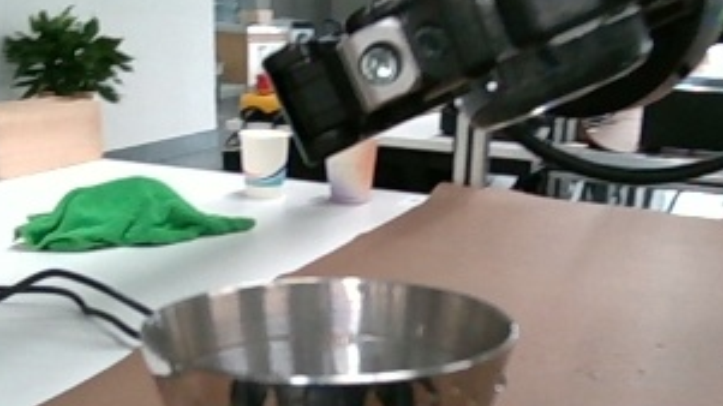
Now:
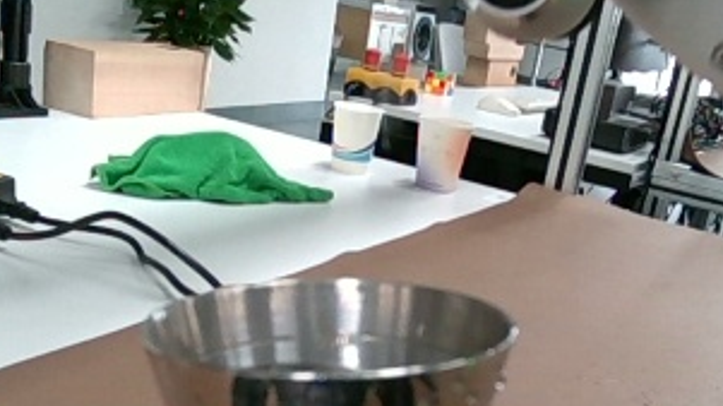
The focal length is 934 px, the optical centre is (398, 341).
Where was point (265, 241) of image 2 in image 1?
[199, 276]
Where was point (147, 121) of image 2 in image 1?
[58, 175]
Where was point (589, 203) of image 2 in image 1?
[498, 193]
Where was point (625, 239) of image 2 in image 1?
[540, 222]
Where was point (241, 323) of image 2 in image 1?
moved
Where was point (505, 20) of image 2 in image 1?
moved
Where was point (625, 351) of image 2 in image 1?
[560, 328]
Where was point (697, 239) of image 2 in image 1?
[605, 213]
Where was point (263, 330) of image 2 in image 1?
moved
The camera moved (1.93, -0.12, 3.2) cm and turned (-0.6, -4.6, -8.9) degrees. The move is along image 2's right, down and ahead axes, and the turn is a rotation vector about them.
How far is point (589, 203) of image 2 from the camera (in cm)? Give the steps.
Same point in image 1: (498, 193)
Lens distortion: small
With the camera's turn undone = (498, 193) rotated by (0.6, 4.6, 8.9) degrees = (598, 204)
Parallax in x = 598 - 589 = 9 px, too small to triangulate
Depth ≈ 124.4 cm
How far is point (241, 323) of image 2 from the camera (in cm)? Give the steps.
Same point in image 1: it moved, so can't triangulate
Depth ≈ 13.4 cm
